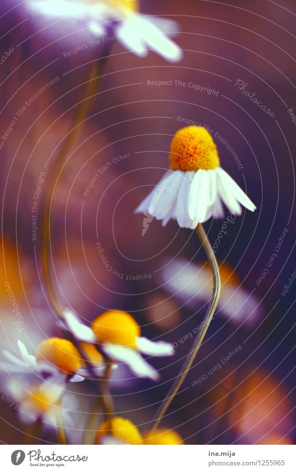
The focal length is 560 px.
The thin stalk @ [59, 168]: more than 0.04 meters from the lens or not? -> yes
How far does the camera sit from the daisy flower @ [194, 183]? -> It's 9.0 centimeters away.
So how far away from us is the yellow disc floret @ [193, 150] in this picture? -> Somewhere near 9.1 centimeters.
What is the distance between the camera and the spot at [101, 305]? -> I'd say 9.3 centimeters.
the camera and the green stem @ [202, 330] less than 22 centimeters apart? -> yes
